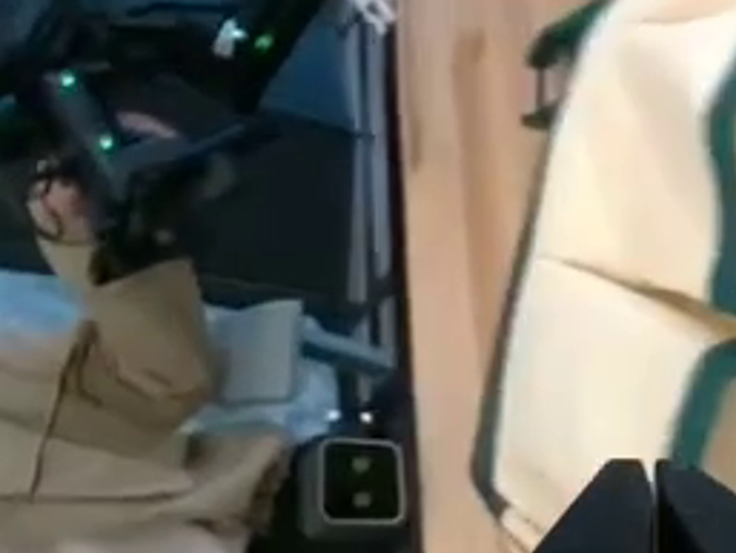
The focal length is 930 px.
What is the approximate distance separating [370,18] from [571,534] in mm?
598

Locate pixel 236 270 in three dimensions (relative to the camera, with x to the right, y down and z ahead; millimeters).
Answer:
(-330, -10, 2623)

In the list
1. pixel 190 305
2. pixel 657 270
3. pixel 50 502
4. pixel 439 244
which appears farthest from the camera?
pixel 190 305

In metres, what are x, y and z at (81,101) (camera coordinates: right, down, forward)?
(-0.204, -0.127, 0.764)

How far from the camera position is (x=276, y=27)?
815 mm

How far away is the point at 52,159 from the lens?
776 mm

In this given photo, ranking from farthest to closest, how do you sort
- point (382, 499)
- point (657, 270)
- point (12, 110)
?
point (12, 110) → point (382, 499) → point (657, 270)

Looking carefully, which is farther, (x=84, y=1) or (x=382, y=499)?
(x=84, y=1)

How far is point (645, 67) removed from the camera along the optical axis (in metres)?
0.217

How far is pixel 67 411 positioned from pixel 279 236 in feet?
5.916

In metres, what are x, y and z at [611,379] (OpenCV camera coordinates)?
(0.058, 0.024, 0.215)

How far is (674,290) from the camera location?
200 millimetres

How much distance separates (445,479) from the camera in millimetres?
453

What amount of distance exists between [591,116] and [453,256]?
0.252 m

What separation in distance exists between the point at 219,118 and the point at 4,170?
0.170m

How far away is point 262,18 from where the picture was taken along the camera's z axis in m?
0.830

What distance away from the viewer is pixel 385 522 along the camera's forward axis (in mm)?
459

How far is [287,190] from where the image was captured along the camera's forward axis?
2800mm

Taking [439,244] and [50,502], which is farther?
[50,502]

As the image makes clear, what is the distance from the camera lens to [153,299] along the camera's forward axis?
3.081 ft

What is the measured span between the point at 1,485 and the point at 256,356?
23.8 cm

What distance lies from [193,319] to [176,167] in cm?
26.2

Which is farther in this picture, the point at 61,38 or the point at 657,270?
the point at 61,38
